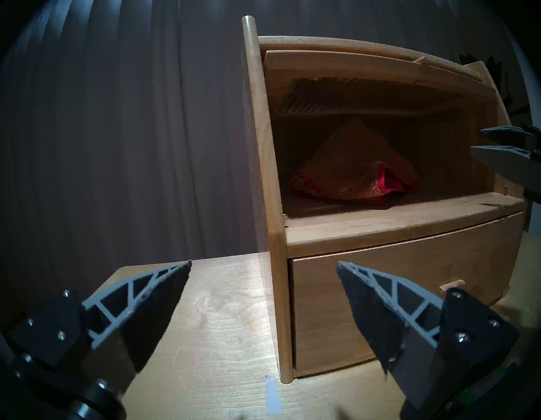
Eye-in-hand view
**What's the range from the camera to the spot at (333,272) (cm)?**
16.7 centimetres.

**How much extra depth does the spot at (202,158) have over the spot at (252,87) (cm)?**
81.8 centimetres.

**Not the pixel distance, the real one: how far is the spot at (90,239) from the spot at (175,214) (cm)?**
52.2 centimetres.

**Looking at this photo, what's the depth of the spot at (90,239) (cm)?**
99.1 centimetres.

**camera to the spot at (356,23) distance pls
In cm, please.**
93.5 centimetres.

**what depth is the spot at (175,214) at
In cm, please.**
101.4 centimetres.

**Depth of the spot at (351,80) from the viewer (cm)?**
22.7 centimetres.

